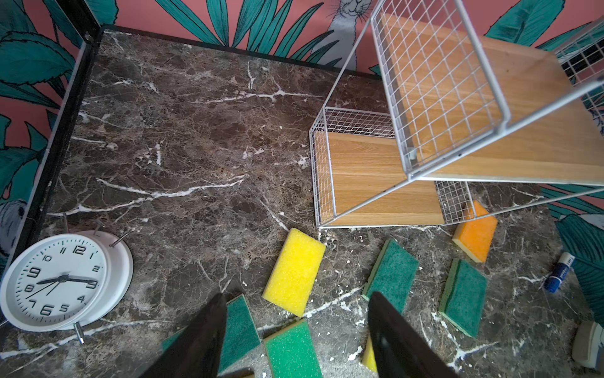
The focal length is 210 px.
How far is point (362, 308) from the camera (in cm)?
38.2
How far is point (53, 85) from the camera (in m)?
0.384
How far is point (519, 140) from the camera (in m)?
0.228
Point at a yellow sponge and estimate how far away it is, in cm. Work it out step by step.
Pixel: (294, 272)
Endpoints: (275, 263), (314, 280)
Span in the image = √((314 − 275)² + (280 − 263)²) = 43 px
Actual span ≈ 7.1 cm
Distance from the camera = focal length × actual span / span in the image = 210 × 7.1 / 43 = 34.7 cm
